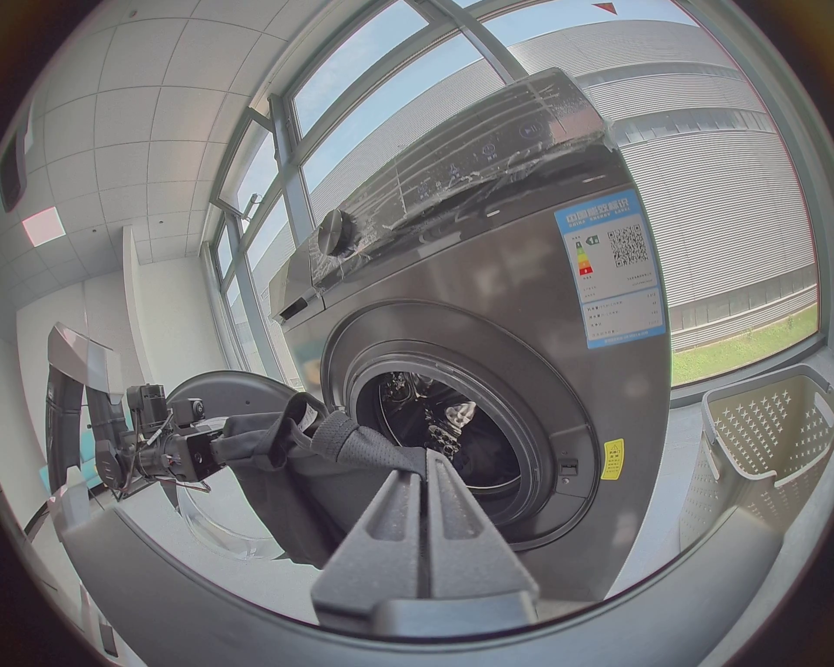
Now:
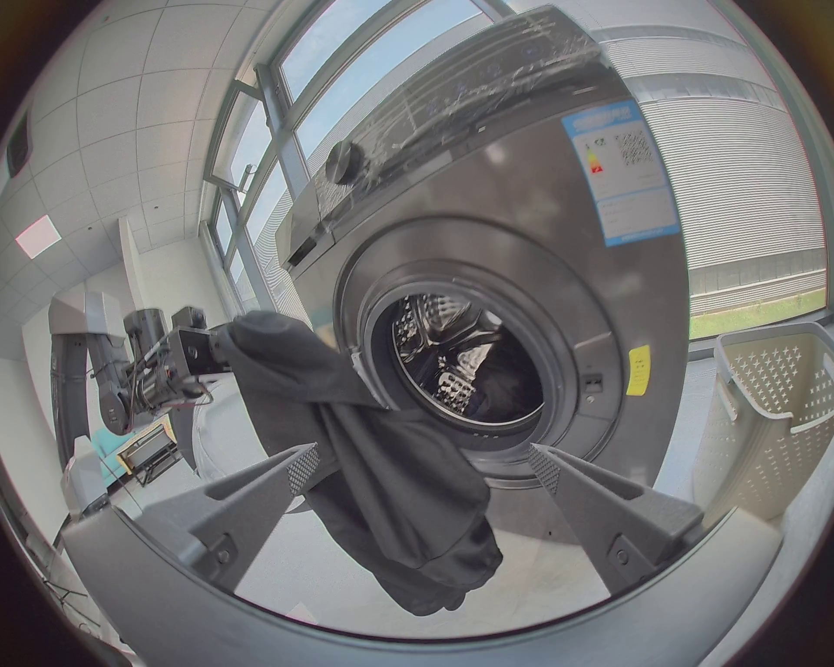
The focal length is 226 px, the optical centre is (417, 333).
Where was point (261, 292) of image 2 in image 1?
[254, 317]
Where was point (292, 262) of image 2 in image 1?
[284, 316]
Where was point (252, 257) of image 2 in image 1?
[249, 284]
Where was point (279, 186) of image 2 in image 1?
[281, 219]
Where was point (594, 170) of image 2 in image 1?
[582, 271]
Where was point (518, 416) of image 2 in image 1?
[501, 481]
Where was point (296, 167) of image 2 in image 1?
[299, 204]
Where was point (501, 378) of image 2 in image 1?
[484, 443]
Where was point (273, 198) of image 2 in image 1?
[274, 229]
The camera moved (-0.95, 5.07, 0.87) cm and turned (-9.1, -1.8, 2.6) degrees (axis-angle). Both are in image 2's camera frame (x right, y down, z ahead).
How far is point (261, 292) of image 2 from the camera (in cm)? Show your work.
Same point in image 1: (254, 317)
Lens distortion: too large to triangulate
Depth ~ 221.8 cm
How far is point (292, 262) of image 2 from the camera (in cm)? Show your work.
Same point in image 1: (284, 316)
Lens distortion: too large to triangulate
Depth ~ 39.8 cm
